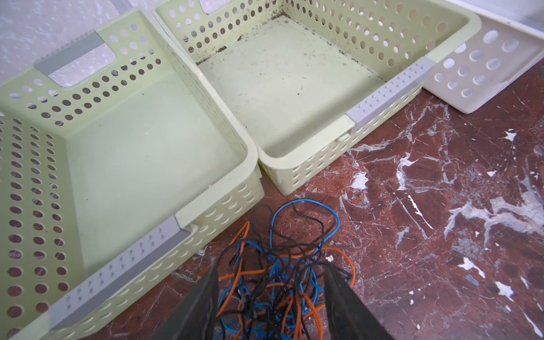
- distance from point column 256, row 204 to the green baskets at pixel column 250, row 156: 88 millimeters.
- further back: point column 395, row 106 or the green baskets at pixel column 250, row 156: Point column 395, row 106.
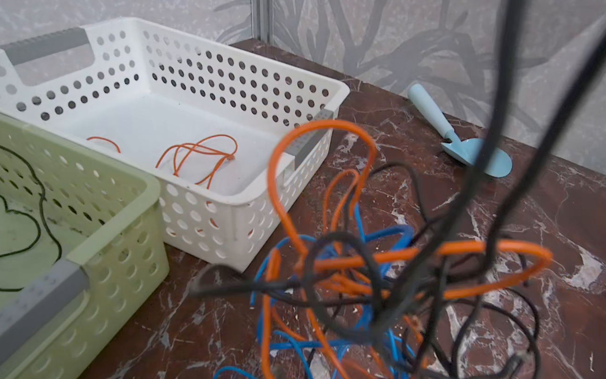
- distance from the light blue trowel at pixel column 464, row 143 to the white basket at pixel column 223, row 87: 329 millimeters.
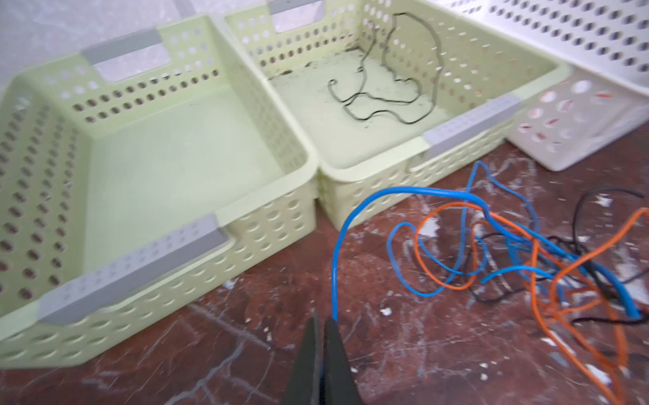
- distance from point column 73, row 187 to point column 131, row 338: 166 millimeters.
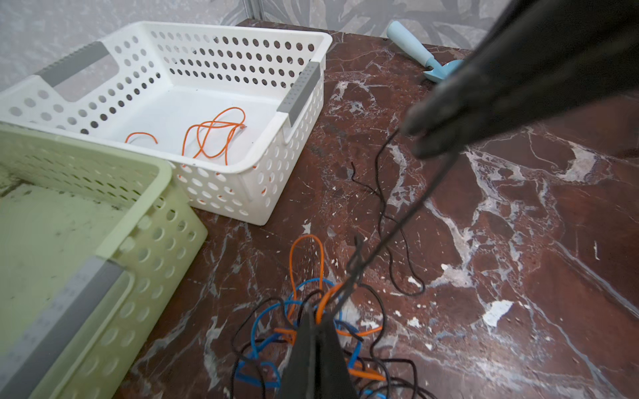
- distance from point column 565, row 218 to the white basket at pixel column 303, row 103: 255 millimeters.
